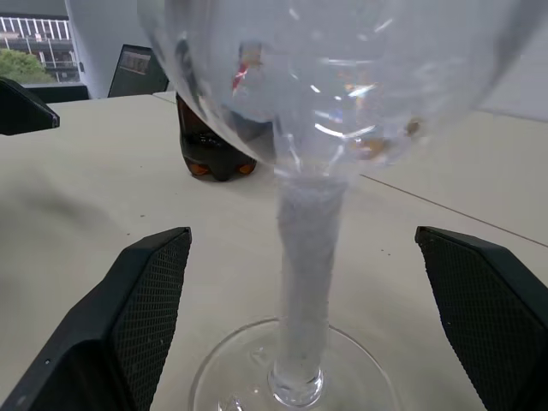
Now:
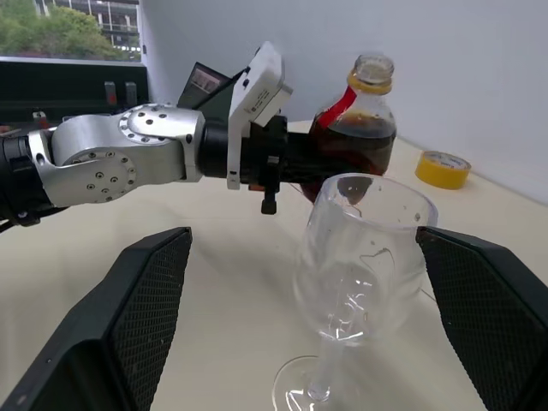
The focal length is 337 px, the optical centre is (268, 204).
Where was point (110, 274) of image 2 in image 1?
on the gripper
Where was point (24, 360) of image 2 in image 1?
out of view
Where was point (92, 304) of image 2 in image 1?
on the gripper
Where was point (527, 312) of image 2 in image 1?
on the gripper
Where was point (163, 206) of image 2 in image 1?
[48, 164]
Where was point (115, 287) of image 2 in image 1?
on the gripper
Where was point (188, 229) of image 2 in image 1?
on the gripper
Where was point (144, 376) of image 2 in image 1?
on the gripper
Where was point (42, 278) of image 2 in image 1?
out of view
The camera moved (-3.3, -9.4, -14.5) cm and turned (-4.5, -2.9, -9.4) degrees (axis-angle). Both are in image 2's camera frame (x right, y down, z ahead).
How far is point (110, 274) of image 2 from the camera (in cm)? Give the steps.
Match in image 1: it moves with the camera, so can't triangulate
Depth by eye ≈ 7.0 cm
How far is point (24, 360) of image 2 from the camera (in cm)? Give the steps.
Match in image 1: out of view, so can't triangulate
Depth by eye ≈ 25.3 cm
